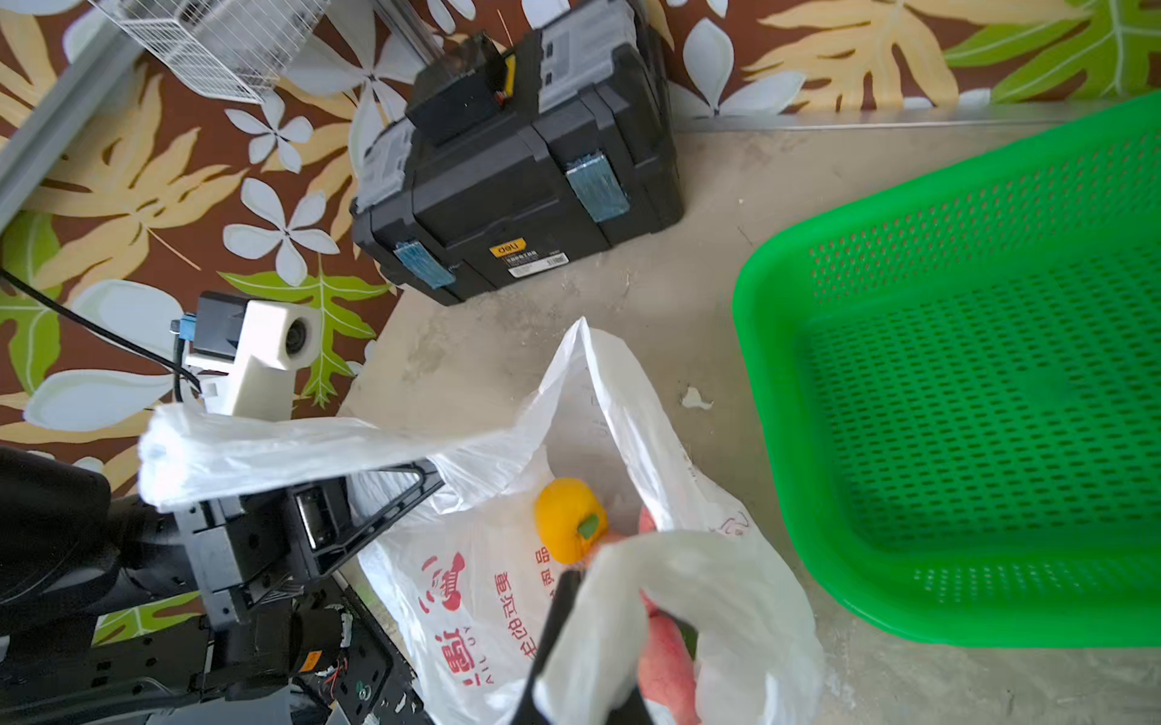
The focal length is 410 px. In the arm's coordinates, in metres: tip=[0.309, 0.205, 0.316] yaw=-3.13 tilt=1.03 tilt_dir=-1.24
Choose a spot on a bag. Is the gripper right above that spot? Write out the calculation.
Bag: at (461, 570)
Going straight down, the gripper lands at: (580, 593)
Gap right in the image ≈ -0.136 m
Gap up in the image ≈ 0.011 m
Image right, in the arm's axes = (cos(yaw), sin(yaw)) = (cos(-3.13), sin(-3.13)) = (-1.000, -0.012)
Image up, in the arm's axes = (-sin(yaw), cos(yaw)) = (0.012, -1.000)
Move = gap right * image right + gap up * image up = -0.136 * (-1.000, -0.012) + 0.011 * (0.012, -1.000) = (0.136, -0.009) m
New position = tip + move = (0.309, 0.205) + (0.136, -0.009) = (0.445, 0.196) m
Distance to move = sqrt(0.136^2 + (-0.009)^2) = 0.136 m
Lined up (within 0.02 m)? 0.136 >= 0.02, so no
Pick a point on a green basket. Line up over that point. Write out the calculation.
Green basket: at (949, 315)
Going straight down, the gripper lands at: (580, 593)
Gap right in the image ≈ 0.192 m
Gap up in the image ≈ 0.191 m
Image right, in the arm's axes = (cos(yaw), sin(yaw)) = (cos(-3.13), sin(-3.13)) = (-1.000, -0.012)
Image up, in the arm's axes = (-sin(yaw), cos(yaw)) = (0.012, -1.000)
Move = gap right * image right + gap up * image up = 0.192 * (-1.000, -0.012) + 0.191 * (0.012, -1.000) = (-0.190, -0.193) m
New position = tip + move = (0.309, 0.205) + (-0.190, -0.193) = (0.119, 0.012) m
Distance to move = sqrt((-0.190)^2 + (-0.193)^2) = 0.271 m
Already lined up (within 0.02 m)? 0.271 >= 0.02, so no
